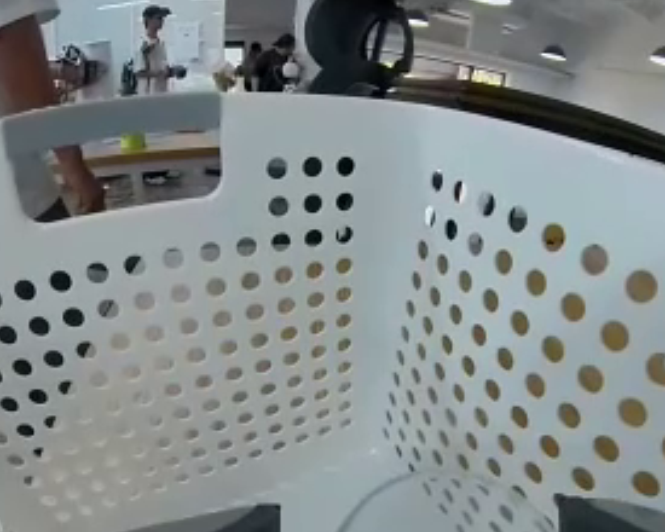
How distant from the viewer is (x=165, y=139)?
144.2cm

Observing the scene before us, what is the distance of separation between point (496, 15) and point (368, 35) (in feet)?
22.577

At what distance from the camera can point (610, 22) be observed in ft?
16.329

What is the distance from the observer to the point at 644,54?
4524 mm

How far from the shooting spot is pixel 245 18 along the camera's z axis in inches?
173.63

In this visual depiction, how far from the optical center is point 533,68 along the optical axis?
6.101 m

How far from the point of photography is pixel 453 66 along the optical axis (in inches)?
244.14

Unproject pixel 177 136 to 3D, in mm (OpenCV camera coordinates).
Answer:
(-631, -524, 1485)

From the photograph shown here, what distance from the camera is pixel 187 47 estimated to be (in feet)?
13.920

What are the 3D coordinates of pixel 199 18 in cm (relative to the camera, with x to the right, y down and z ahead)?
(-168.0, -295.2, 411.8)

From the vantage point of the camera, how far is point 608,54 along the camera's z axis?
5.160m

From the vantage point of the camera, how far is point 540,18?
5478 millimetres

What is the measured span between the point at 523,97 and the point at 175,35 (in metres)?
4.789

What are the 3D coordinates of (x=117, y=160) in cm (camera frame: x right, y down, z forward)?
(-72.6, -36.2, 120.8)
